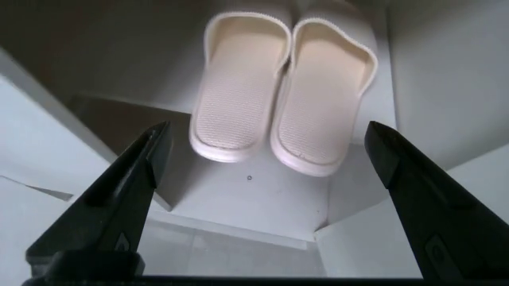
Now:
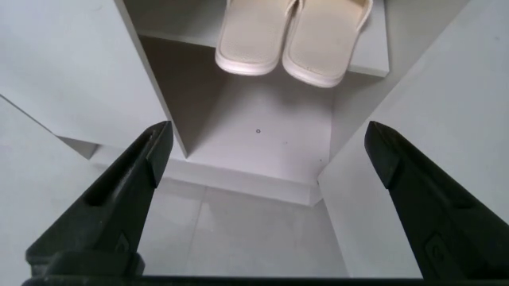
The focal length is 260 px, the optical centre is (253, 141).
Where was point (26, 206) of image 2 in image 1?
out of view
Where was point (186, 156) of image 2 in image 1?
[169, 209]
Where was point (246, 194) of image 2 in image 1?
[238, 236]
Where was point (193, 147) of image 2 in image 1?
[174, 201]
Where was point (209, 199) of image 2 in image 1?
[198, 242]
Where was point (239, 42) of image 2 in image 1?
[218, 117]
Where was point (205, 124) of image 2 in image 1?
[190, 171]
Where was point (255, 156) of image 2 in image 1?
[245, 209]
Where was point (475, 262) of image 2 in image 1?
on the gripper
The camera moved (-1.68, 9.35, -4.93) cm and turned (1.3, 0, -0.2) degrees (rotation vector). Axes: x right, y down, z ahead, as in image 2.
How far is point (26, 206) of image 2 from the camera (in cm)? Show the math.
Same point in image 1: out of view, so can't triangulate
Estimated depth ≈ 56.4 cm
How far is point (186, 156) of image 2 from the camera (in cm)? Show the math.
Same point in image 1: (169, 209)
Lens distortion: small
Corrected for the turn = (169, 209) rotated by (-1.3, 0, 0.2) degrees = (168, 215)
Disparity in y = 215 - 156 = 59 px
Pixels from centre = 215 - 141 = 74 px
Depth = (focal length · move down - pixels from centre · move ahead) / disparity = (260 · 9.35 - 74 · (-4.93)) / 59 = (2431 - (-364.82)) / 59 = 2795.82 / 59 = 47.4 cm
